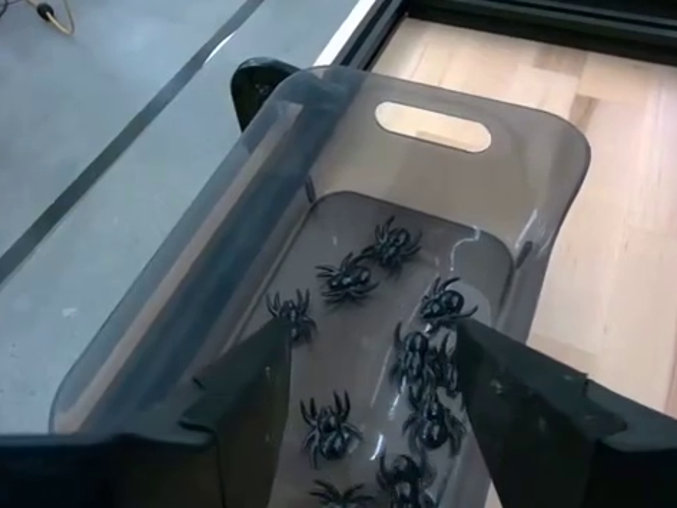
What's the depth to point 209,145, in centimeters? 152.0
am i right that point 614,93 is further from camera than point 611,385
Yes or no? yes
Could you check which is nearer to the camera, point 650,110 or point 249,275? point 249,275
